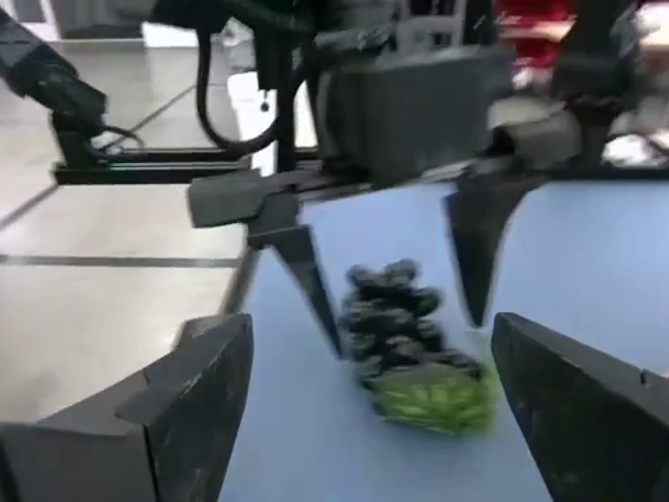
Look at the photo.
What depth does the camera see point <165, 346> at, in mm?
about 1439 millimetres
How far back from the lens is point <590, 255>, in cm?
about 39.3 centimetres
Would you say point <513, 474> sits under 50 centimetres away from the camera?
yes
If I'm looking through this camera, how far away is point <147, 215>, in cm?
about 218.9 centimetres
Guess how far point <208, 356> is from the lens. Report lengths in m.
about 0.080 metres
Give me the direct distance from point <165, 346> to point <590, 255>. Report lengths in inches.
about 52.5 inches
